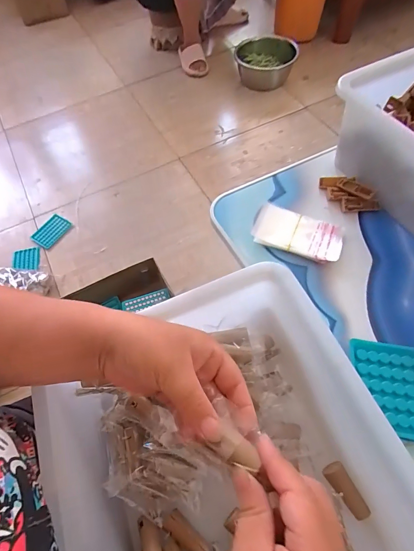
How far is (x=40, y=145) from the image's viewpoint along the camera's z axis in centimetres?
148.5

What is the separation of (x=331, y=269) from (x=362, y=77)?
25.4 cm

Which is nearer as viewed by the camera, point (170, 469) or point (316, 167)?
point (170, 469)

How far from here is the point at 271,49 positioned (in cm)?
158.7

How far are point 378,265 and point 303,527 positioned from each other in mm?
340

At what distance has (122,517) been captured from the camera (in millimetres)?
326

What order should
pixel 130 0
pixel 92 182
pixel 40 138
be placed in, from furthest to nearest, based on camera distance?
pixel 130 0 → pixel 40 138 → pixel 92 182

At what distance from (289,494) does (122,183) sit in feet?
4.137

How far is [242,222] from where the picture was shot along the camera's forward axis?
1.499 ft

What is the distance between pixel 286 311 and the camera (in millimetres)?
368

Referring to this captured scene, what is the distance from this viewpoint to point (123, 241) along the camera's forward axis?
3.679 feet

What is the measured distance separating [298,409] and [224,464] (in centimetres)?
18.3

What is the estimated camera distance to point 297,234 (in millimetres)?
439

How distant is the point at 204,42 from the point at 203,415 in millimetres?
2188

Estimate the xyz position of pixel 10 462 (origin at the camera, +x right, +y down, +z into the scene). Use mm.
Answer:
(-142, 136, 220)

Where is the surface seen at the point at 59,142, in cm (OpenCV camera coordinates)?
(-66.7, -59.4, 145.9)

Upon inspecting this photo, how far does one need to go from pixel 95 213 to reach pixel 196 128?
0.589 meters

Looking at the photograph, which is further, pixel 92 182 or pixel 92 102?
pixel 92 102

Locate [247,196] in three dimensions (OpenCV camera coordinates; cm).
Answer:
(5.9, -11.6, 48.8)

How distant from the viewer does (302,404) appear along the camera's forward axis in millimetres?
369

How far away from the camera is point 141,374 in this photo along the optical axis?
0.228 m

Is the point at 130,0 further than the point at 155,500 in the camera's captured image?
Yes

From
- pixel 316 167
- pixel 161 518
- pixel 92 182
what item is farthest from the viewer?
pixel 92 182
